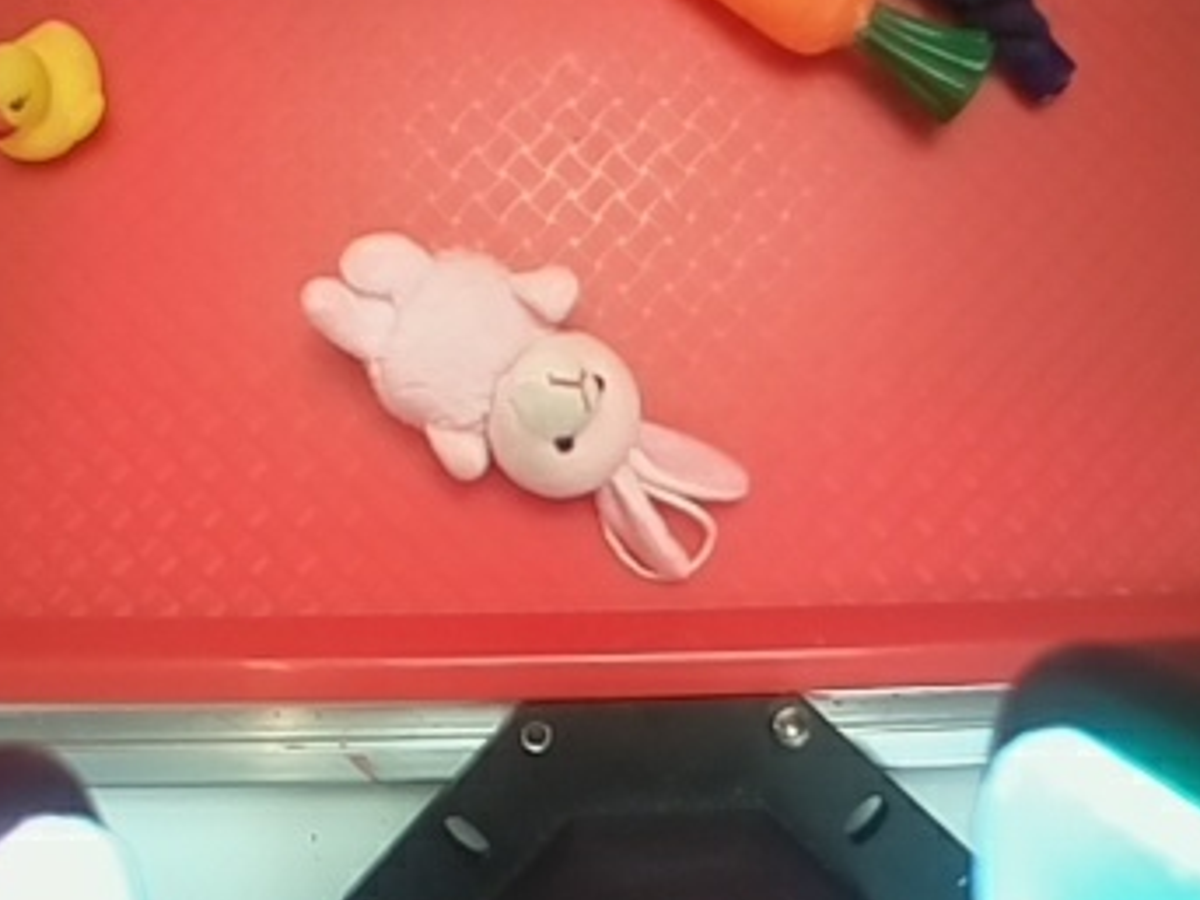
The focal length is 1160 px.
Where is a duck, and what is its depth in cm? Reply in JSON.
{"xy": [36, 85], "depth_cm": 27.0}
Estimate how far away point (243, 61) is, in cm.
28.9
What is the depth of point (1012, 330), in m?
0.286
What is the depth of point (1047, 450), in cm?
28.4
